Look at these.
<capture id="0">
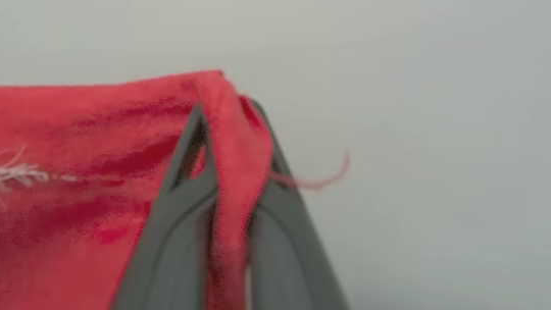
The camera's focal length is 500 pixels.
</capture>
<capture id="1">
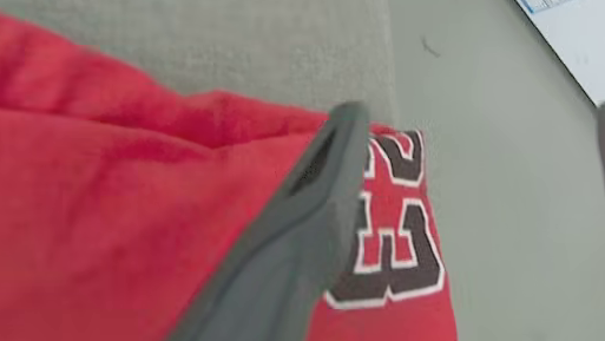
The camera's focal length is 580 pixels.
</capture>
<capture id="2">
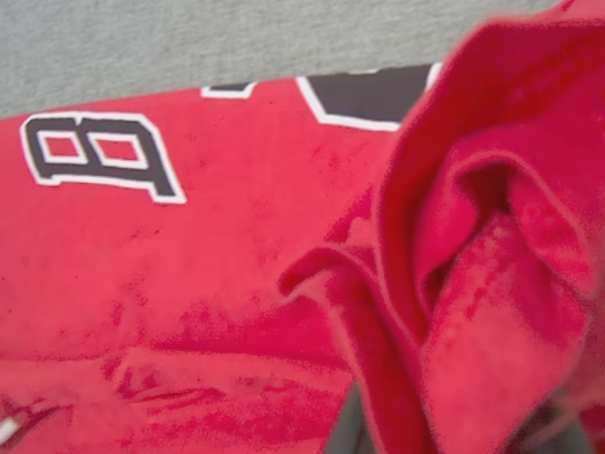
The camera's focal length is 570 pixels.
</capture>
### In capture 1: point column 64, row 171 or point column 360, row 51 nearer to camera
point column 64, row 171

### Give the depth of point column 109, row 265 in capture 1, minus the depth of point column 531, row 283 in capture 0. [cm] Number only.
-48.0

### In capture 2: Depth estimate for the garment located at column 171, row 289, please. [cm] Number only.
18.6

